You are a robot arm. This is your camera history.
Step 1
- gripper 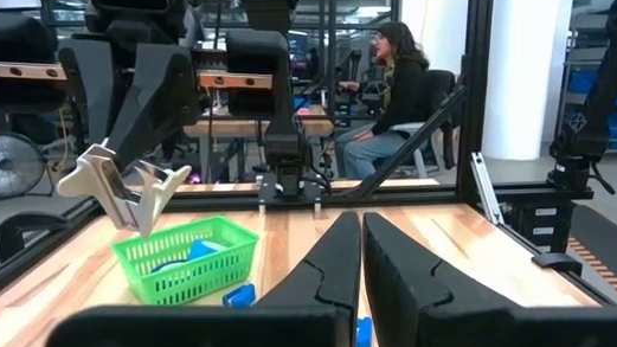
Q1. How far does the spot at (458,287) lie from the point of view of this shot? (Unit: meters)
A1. ~0.06m

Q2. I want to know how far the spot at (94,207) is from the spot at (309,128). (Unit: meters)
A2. ~1.30m

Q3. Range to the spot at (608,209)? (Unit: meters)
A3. ~2.98m

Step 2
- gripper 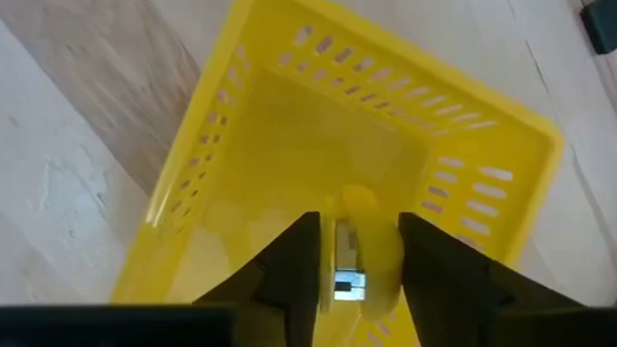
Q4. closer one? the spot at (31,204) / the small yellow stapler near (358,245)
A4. the small yellow stapler near (358,245)

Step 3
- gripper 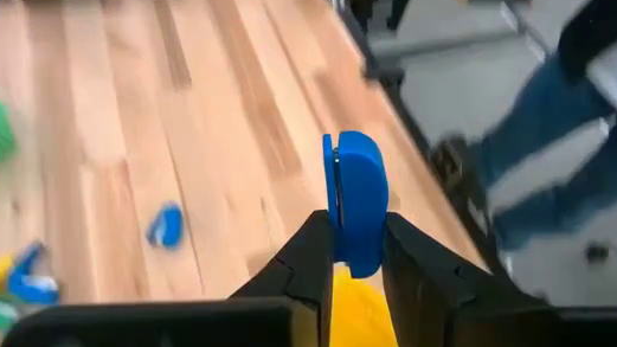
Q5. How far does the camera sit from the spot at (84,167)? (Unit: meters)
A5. ~0.40m

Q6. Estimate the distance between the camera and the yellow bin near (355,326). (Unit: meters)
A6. ~0.35m

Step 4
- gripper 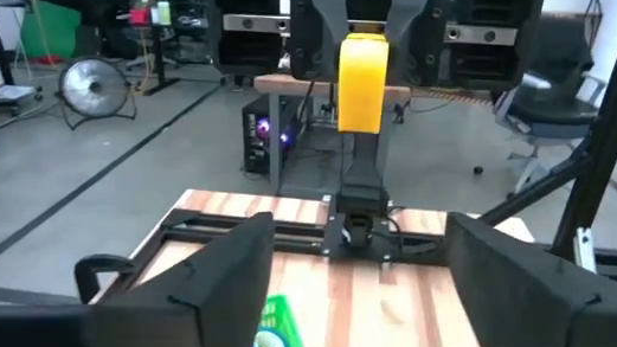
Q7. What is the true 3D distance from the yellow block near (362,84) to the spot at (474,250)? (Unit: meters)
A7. ~0.08m

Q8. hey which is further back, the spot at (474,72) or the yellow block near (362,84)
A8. the spot at (474,72)

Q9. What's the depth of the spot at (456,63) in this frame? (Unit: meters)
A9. ~0.23m

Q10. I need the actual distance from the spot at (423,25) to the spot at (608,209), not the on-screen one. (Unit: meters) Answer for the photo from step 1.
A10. ~2.99m

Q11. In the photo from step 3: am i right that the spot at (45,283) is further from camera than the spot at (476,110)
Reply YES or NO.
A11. NO

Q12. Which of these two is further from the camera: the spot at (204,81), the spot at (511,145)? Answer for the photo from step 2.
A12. the spot at (511,145)

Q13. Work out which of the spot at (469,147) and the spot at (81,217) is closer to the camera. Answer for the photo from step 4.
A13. the spot at (81,217)

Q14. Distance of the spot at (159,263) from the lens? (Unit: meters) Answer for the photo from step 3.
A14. ~0.37m

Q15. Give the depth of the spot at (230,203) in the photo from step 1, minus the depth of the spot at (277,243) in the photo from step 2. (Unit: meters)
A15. 0.68m

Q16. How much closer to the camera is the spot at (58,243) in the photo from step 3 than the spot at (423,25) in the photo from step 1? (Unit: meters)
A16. 4.41m

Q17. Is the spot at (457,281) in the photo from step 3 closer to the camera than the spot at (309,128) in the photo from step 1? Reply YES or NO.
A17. YES

